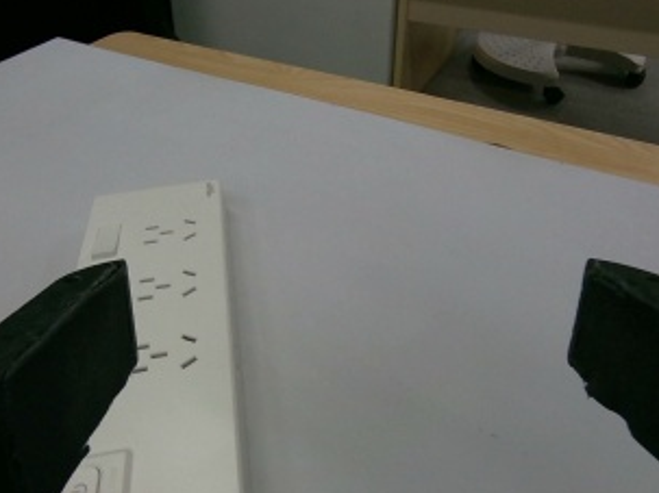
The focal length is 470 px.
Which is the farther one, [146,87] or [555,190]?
[146,87]

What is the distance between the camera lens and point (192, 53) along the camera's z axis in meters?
0.59

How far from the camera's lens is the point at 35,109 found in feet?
1.48

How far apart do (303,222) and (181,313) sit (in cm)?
11.6

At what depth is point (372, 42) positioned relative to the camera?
1438 mm

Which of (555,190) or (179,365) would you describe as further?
(555,190)

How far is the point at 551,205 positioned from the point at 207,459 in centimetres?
27.5

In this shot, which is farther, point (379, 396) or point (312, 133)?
point (312, 133)

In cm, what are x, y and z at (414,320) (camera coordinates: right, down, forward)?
(4.7, 4.1, 26.4)

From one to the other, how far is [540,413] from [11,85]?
1.886ft

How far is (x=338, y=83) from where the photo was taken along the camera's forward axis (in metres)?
0.52

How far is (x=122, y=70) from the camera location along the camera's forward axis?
0.51 m

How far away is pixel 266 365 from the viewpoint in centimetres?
24.3

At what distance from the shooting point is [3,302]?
0.27 m

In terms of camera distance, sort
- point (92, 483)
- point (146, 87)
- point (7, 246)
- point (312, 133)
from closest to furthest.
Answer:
point (92, 483)
point (7, 246)
point (312, 133)
point (146, 87)

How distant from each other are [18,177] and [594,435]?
0.42m

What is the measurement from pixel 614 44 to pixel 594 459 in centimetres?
139.8

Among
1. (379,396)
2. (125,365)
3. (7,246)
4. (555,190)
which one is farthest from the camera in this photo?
(555,190)

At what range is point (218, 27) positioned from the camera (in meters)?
1.51

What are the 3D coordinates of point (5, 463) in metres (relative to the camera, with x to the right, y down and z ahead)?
(-0.042, 0.028, 0.059)

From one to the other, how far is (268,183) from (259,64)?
0.27 m

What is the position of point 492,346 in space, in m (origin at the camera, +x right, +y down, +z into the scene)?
(0.085, 0.052, 0.251)

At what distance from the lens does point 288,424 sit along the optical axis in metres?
0.22
